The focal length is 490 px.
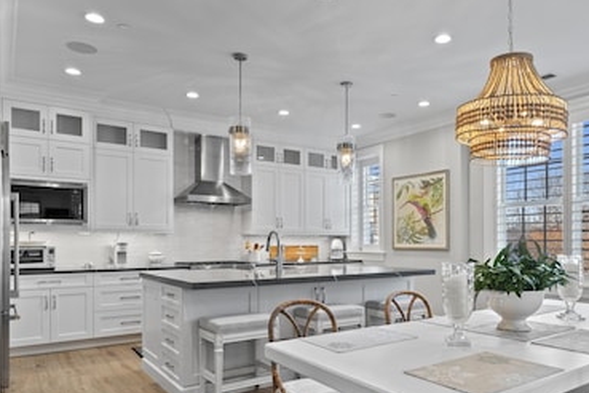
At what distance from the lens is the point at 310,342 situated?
6.34ft

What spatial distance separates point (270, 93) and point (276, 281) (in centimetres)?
260

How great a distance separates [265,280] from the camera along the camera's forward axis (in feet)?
11.2

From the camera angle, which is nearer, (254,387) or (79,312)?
(254,387)

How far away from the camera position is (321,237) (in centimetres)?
768

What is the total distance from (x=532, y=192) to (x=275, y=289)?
3.06 meters

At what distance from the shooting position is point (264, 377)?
3547mm

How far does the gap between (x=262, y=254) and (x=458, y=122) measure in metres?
4.46

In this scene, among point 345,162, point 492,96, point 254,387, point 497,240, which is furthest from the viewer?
point 497,240

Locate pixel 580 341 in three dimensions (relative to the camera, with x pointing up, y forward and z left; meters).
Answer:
(-0.59, 1.84, -1.17)

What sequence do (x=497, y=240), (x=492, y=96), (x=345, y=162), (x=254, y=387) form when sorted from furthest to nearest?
(x=497, y=240)
(x=345, y=162)
(x=254, y=387)
(x=492, y=96)

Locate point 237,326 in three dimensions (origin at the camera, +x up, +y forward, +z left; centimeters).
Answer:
(-88, 326, 38)

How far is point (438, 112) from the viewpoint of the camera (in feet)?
19.7

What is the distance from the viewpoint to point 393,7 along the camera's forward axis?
3424mm

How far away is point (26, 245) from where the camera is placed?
523cm

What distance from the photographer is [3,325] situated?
146 inches

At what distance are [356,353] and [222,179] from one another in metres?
5.00

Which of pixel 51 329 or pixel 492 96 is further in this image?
pixel 51 329

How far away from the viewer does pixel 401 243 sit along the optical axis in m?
6.61

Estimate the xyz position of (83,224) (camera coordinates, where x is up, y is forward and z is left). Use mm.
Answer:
(-331, 5552, 2268)

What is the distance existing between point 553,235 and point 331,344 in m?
3.83

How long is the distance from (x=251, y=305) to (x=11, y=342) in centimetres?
270
